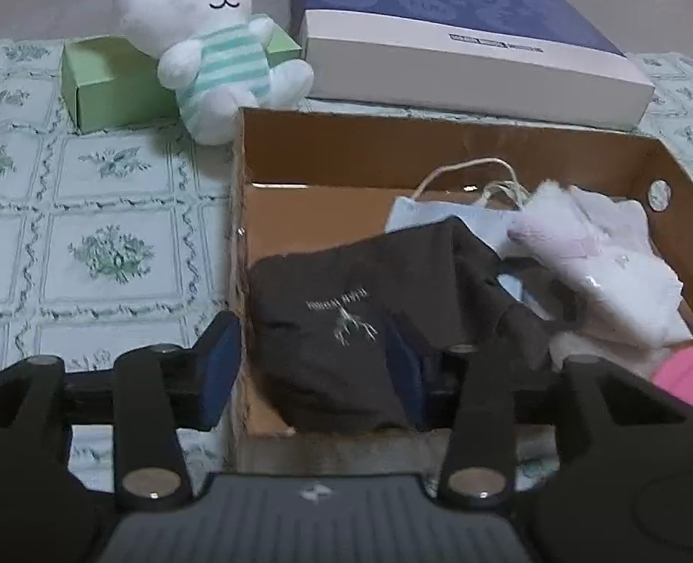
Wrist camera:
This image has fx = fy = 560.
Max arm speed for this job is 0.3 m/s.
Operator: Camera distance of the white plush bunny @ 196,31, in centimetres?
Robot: 33.4
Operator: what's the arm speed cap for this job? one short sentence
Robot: The arm speed is capped at 0.3 m/s.
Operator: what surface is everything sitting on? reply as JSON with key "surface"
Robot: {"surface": "white cloth with a green floral pattern"}
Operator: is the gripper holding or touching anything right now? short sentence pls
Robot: The jaws are open and don't appear to be holding anything.
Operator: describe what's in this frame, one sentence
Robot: A black gripper is over an open brown box holding a dark cloth and some soft white and pink items, with a white plush toy, a green box and a blue-and-white box behind it.
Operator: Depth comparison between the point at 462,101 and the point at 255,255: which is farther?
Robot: point at 462,101
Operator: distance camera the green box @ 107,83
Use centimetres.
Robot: 36.0
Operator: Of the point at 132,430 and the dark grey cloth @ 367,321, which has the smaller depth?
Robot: point at 132,430
